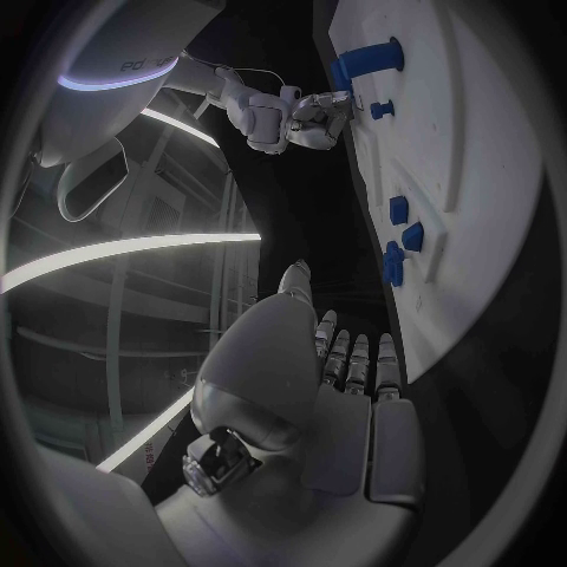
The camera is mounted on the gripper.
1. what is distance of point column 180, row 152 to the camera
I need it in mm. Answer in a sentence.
Point column 180, row 152 appears at a camera distance of 2087 millimetres.
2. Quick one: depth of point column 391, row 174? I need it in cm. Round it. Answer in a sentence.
The range from the camera to point column 391, row 174 is 14 centimetres.
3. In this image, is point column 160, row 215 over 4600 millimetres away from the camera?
No.
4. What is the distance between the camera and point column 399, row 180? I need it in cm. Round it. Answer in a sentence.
Relative to the camera, point column 399, row 180 sits at a depth of 12 centimetres.
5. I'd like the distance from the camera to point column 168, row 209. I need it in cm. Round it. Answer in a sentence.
From where the picture was taken, point column 168, row 209 is about 202 centimetres away.
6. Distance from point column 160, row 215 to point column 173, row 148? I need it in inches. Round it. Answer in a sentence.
The estimated distance from point column 160, row 215 to point column 173, row 148 is 40 inches.
